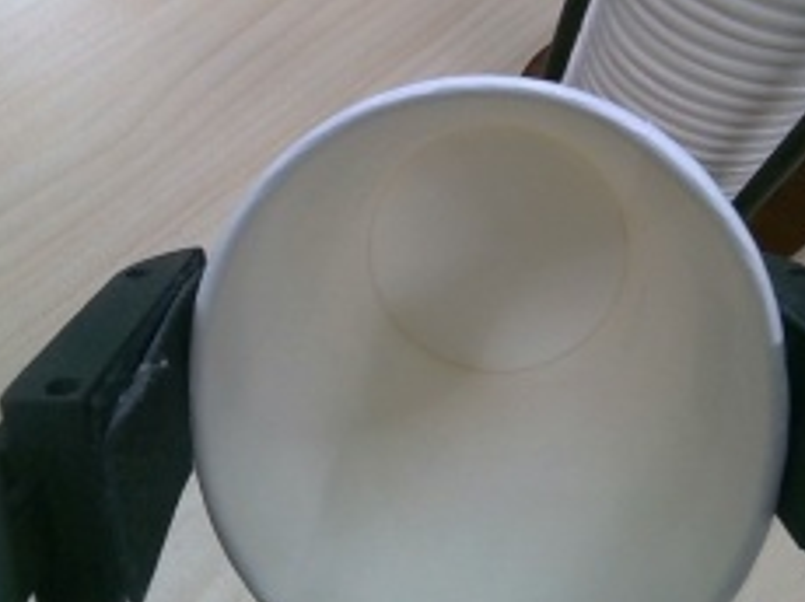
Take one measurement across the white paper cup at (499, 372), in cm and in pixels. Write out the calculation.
Actual size ~ 6.2 cm
Edges: (194, 372), (782, 372)
Size in the image = 782 - 194 = 588 px
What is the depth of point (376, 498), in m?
0.097
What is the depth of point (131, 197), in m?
0.236
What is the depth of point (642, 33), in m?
0.188
